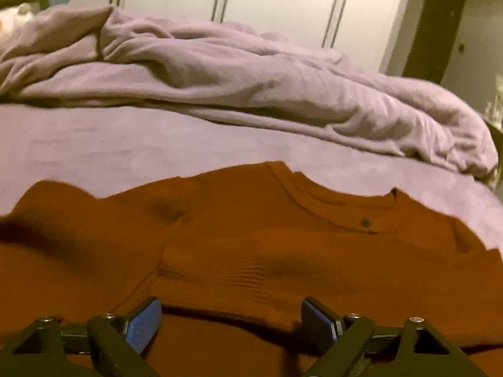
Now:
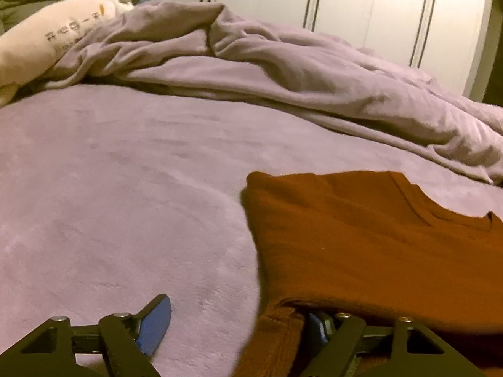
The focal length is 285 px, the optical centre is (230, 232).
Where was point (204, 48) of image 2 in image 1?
[94, 54]
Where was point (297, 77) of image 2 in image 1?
[181, 73]
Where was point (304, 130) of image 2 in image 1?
[185, 127]
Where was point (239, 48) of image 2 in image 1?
[126, 50]
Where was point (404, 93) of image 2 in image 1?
[296, 75]
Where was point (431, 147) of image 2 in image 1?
[329, 127]
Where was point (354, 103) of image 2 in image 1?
[241, 93]
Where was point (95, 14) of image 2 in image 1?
out of view
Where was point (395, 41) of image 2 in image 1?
[307, 23]
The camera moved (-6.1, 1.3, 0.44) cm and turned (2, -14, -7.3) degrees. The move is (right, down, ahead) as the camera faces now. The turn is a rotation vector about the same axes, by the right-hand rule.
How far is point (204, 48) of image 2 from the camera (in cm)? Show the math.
Match in image 1: (94, 54)
Lens distortion: too large to triangulate
Depth by eye ~ 51.0 cm
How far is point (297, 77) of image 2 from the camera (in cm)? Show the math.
Match in image 1: (181, 73)
Lens distortion: too large to triangulate
Depth by eye ~ 43.5 cm
